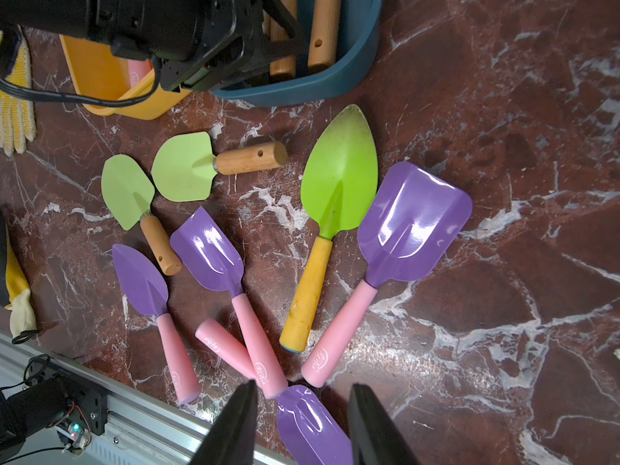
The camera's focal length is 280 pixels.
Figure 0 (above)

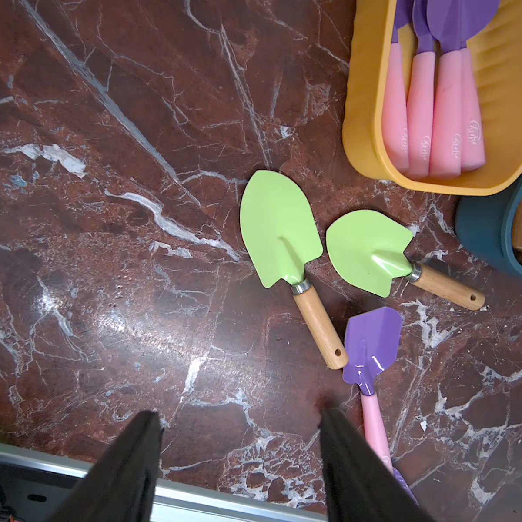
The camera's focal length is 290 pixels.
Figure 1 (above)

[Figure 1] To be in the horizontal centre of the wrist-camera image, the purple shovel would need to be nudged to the left.
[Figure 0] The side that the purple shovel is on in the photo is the right.
